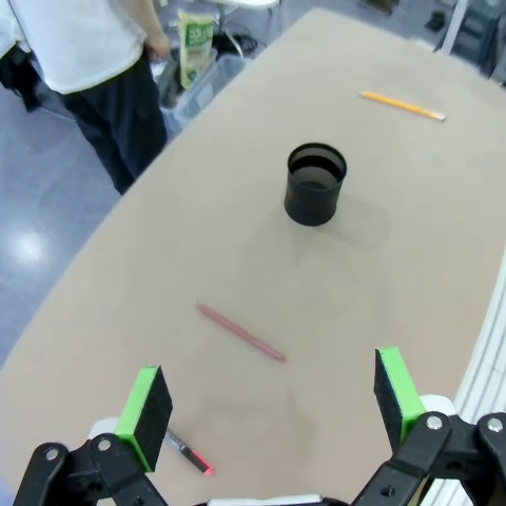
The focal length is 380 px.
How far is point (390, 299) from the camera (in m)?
0.537
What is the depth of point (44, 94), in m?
1.944
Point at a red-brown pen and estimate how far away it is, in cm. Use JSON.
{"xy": [206, 310], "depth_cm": 53.0}
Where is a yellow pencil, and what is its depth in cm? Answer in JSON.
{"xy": [376, 97], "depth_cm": 69.5}
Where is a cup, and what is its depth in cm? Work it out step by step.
Location: (316, 168)
Edge pixels: (312, 226), (319, 143)
Size in pixels = √((319 - 312)² + (226 - 143)²) = 83 px
True size ≈ 12.6 cm
Depth = focal length × true size / size in pixels = 380 × 12.6 / 83 = 57.7 cm
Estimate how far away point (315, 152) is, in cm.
53.0
